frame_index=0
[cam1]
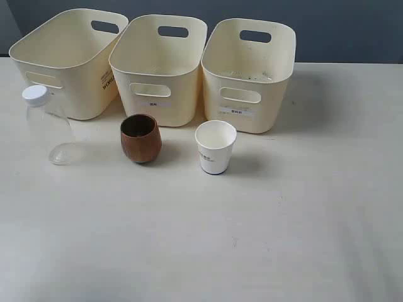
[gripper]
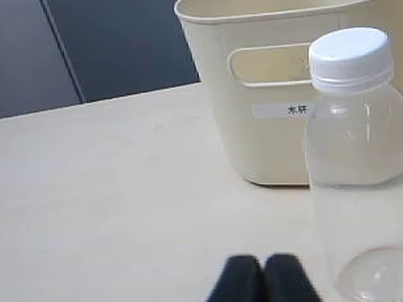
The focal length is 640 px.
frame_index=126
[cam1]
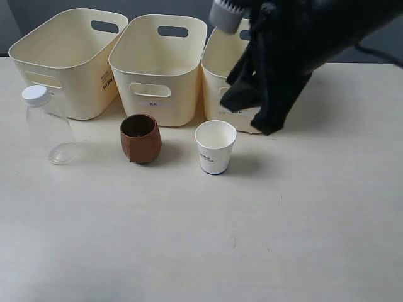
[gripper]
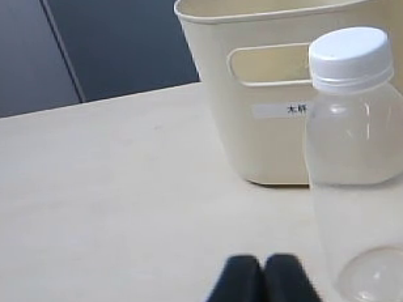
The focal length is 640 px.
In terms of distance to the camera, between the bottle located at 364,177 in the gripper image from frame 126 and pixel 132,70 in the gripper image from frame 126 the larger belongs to pixel 132,70 in the gripper image from frame 126.
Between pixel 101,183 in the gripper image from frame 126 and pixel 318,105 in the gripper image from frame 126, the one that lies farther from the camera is pixel 101,183 in the gripper image from frame 126.
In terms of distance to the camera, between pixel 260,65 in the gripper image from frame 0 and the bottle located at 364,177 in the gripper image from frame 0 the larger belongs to pixel 260,65 in the gripper image from frame 0.
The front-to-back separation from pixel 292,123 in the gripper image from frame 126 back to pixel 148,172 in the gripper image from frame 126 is 122 mm.
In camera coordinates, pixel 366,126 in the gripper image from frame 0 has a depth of 315 mm.
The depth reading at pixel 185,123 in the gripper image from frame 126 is 654 mm.
